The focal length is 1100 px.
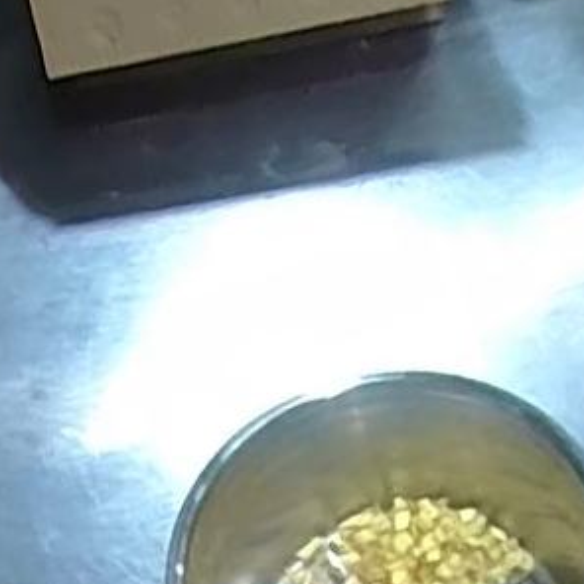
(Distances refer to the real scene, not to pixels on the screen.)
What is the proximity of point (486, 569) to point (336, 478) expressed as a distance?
0.09 meters

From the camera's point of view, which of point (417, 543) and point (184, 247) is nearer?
point (417, 543)

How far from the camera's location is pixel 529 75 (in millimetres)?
844

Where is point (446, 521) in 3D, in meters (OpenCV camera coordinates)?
(0.075, 0.111, 0.539)

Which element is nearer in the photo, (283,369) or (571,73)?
(283,369)

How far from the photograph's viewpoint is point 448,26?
0.93 m

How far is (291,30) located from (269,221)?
160 millimetres

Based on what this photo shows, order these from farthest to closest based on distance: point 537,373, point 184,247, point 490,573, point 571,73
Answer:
point 571,73 → point 184,247 → point 537,373 → point 490,573

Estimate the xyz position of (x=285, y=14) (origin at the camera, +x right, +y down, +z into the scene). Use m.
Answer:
(-0.005, -0.206, 0.810)

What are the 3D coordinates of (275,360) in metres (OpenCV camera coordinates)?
(-0.010, 0.042, 0.682)

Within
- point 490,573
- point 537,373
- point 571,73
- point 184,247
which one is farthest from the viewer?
point 571,73

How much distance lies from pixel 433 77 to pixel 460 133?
0.318 feet

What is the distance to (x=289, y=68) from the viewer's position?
85.4 cm

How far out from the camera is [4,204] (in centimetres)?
81.0

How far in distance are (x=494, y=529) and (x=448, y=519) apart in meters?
0.02

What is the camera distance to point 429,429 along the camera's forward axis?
1.776 ft

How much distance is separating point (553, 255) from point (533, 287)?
1.11 inches

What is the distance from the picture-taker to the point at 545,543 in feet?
1.80

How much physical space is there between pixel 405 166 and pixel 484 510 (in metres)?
0.30

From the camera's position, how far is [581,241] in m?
0.69

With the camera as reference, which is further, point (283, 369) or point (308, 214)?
point (308, 214)

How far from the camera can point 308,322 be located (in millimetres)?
702

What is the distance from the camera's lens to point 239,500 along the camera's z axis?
0.56 m
